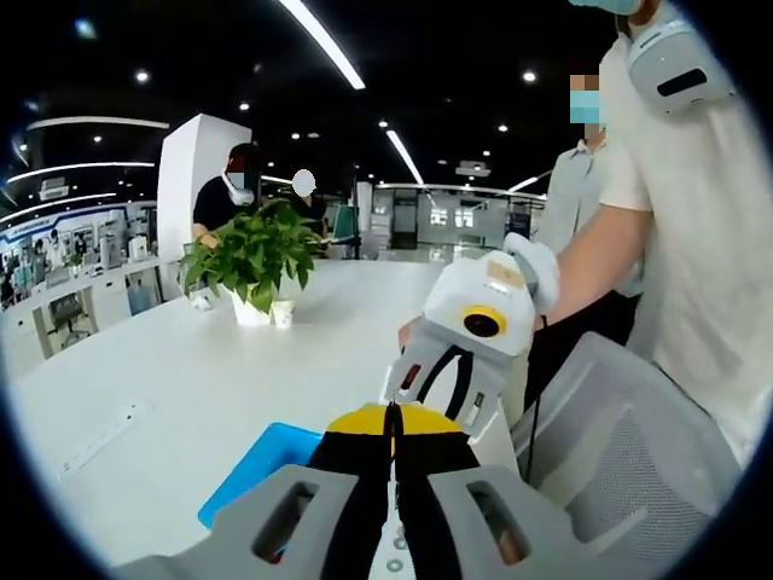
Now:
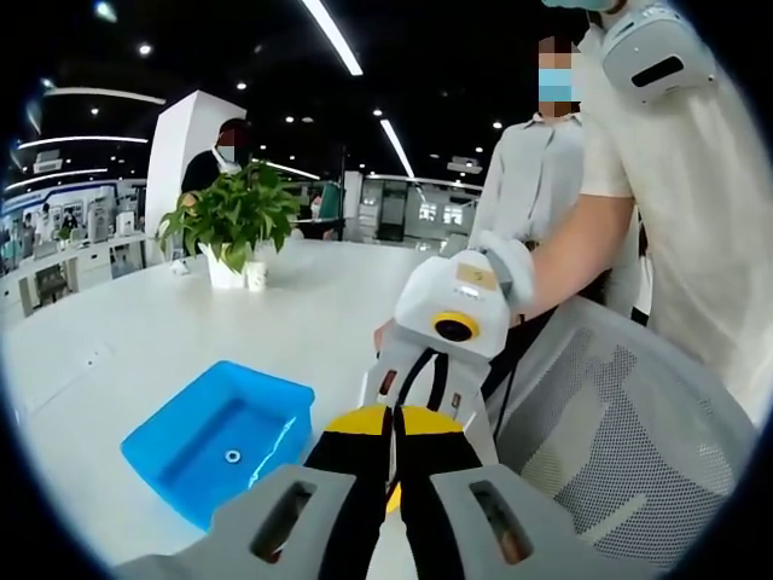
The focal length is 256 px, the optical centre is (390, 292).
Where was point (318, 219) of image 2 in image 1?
[334, 238]
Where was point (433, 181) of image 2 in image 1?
[442, 187]
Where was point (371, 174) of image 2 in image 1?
[380, 184]
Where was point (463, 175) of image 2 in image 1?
[472, 179]
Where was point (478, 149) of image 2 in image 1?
[486, 152]
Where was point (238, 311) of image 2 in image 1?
[270, 353]
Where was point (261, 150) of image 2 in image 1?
[269, 167]
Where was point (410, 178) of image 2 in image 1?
[419, 185]
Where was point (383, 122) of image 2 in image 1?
[389, 133]
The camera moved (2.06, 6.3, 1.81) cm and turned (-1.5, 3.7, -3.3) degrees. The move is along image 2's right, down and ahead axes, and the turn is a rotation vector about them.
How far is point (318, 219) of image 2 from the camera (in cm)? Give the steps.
Same point in image 1: (334, 238)
Lens distortion: small
Without the rotation = (334, 238) rotated by (1.5, -3.7, 3.3) degrees = (320, 226)
Parallax in y = 226 - 219 = 7 px, too small to triangulate
Depth by eye: about 164.1 cm
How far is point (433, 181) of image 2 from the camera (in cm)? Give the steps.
Same point in image 1: (442, 187)
Lens distortion: too large to triangulate
Depth by eye: about 460.4 cm
